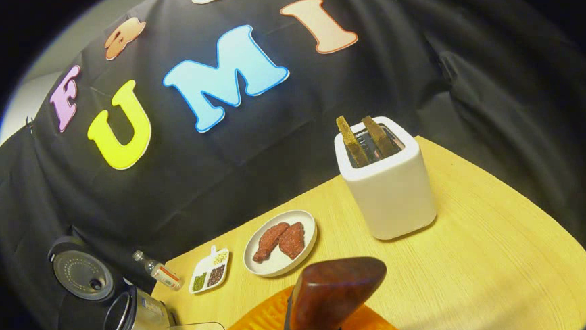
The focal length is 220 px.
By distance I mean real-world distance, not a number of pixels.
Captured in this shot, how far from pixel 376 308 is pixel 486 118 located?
2.268 feet

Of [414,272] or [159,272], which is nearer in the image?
[414,272]

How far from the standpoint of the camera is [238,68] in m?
0.609

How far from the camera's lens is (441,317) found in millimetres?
148

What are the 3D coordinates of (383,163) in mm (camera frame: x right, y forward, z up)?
(113, 258, 4)

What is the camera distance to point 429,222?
0.284 meters

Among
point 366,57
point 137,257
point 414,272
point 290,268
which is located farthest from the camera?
point 366,57

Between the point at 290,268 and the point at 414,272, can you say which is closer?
the point at 414,272

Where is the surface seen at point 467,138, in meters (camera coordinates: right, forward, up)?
(0.609, 0.587, 0.138)

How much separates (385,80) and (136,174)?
3.095 ft

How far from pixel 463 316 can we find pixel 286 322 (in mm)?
234

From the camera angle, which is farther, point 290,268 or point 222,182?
point 222,182

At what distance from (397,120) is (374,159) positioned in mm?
491

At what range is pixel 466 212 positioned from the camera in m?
0.263

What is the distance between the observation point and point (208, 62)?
596 millimetres

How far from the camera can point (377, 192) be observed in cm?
26.9

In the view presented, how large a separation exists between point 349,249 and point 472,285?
22.7 centimetres

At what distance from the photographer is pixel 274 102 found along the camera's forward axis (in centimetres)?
64.0

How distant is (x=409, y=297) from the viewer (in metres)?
0.203

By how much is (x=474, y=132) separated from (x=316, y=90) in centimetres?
55.4

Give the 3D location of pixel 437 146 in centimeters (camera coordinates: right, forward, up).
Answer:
(36.1, 46.3, 6.9)

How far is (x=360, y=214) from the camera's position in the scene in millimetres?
417

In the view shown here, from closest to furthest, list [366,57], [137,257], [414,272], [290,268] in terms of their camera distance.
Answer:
[414,272], [290,268], [137,257], [366,57]
